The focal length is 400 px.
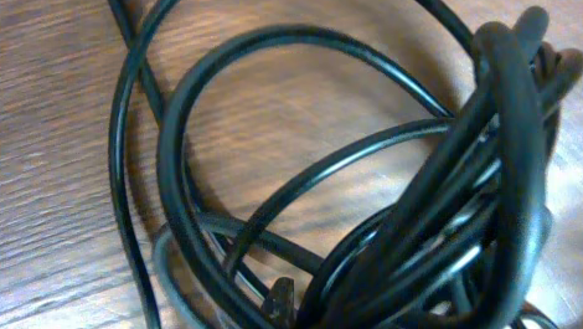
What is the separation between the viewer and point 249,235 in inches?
4.15

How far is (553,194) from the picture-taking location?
0.119m

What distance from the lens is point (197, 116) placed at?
106 millimetres

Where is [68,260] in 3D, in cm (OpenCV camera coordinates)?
(-5.8, 2.5, 11.0)

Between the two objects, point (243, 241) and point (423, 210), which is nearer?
point (423, 210)

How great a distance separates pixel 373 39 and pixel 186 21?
48mm

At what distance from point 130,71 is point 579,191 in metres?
0.135

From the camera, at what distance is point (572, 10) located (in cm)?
10.9

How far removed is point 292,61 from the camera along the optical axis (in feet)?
0.346

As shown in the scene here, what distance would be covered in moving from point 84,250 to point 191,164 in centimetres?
3.6

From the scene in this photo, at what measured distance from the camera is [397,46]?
10.7 cm

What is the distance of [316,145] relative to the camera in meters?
0.110

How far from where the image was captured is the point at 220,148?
0.108 metres

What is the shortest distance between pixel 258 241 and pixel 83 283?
0.048 m

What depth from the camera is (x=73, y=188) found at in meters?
0.106

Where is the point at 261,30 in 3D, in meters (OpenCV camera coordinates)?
(-0.007, -0.033, 0.100)

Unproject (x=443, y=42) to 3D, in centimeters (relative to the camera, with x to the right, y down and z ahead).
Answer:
(4.2, -3.4, 10.8)

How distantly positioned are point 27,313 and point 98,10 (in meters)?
0.081

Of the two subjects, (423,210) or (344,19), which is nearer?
(423,210)

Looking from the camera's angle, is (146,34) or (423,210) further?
(146,34)
